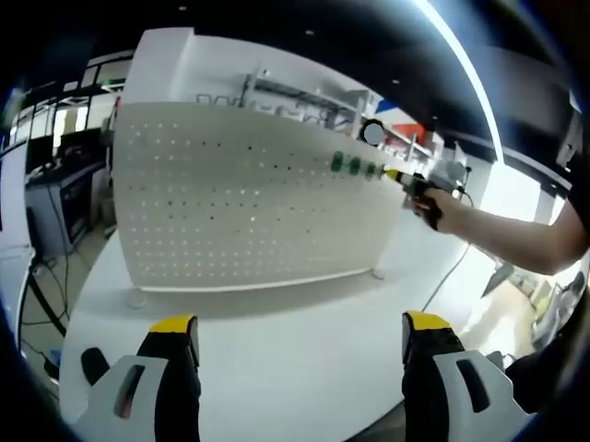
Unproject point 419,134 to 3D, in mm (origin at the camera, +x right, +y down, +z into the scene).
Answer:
(2907, -2147, 3646)

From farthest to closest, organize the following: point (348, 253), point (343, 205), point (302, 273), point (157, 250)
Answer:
point (348, 253) → point (302, 273) → point (343, 205) → point (157, 250)

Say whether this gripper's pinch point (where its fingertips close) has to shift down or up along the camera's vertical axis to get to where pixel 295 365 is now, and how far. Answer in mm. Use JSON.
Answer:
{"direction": "down", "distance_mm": 194}

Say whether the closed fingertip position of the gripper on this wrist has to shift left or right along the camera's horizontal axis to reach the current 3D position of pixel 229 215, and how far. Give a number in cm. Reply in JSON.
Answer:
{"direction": "left", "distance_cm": 12.1}

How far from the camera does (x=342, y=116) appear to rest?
290.5 cm

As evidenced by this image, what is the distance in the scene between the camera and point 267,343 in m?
0.310

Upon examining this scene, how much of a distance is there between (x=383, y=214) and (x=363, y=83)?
3.416 m

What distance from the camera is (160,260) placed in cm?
31.2

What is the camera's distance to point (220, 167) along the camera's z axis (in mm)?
294

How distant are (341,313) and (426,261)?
0.623 metres

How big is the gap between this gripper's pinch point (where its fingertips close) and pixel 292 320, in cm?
29.3

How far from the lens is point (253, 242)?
0.386 metres

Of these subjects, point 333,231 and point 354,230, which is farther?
point 354,230

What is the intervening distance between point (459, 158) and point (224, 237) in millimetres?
2346

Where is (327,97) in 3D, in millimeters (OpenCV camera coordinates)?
(384, -1642, 2113)

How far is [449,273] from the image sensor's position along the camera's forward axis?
0.696 m

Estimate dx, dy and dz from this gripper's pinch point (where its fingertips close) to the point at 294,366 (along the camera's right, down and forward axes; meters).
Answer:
(-0.003, 0.195, 0.151)

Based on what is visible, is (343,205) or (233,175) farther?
(343,205)

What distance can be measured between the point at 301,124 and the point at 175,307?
0.431m

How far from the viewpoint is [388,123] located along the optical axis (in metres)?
3.332

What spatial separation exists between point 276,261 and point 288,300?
3.84 inches

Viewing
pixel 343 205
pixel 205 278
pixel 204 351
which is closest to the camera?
pixel 204 351

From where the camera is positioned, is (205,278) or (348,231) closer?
(205,278)

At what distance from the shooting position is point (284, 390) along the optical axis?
0.744 feet

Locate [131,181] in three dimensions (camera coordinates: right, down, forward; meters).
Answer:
(-0.273, -0.071, 0.230)

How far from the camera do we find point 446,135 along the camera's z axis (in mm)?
3462

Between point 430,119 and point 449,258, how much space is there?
387.3cm
